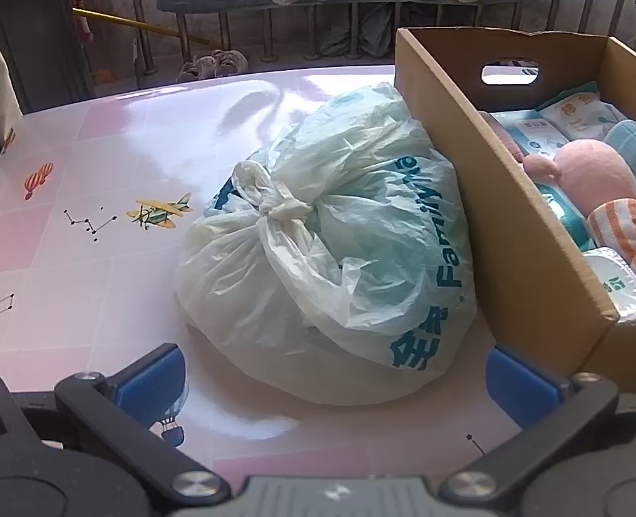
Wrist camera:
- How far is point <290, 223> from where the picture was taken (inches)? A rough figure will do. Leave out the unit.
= 12
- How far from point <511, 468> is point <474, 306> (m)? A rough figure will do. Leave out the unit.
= 0.25
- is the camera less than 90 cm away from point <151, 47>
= No.
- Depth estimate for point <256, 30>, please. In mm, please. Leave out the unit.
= 1489
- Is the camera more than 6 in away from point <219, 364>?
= Yes.
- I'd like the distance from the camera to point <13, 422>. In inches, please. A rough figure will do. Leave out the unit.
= 3
